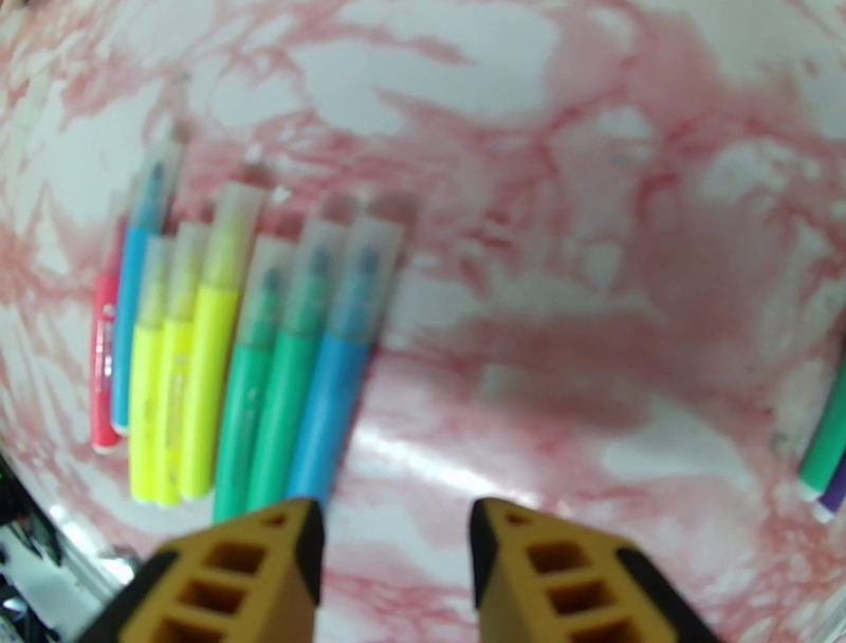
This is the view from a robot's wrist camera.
from the fingertips, is the blue pen at (374, 246) under 11 cm away
A. Yes B. No
A
from the fingertips, is the green marker at (322, 246) under 10 cm away
A. No B. Yes
B
from the fingertips, is the pink pen at (104, 438) under 9 cm away
A. No B. Yes
A
